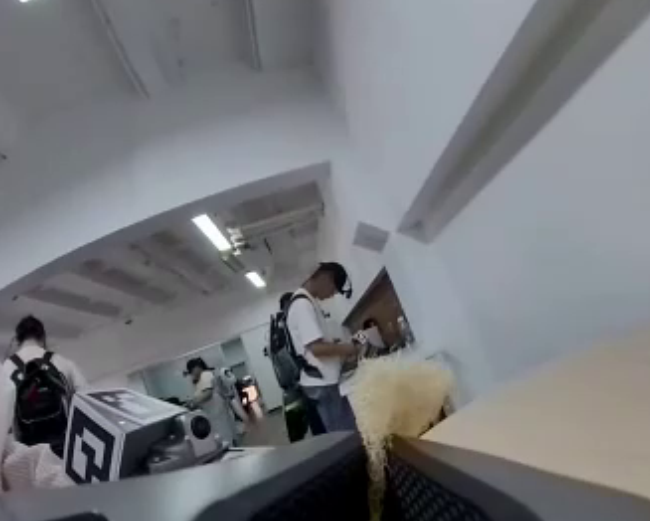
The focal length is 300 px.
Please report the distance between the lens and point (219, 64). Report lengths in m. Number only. 2.16
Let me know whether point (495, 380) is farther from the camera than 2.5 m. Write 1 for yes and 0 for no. 0
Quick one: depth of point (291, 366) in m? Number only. 1.79
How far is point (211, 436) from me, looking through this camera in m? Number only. 0.21
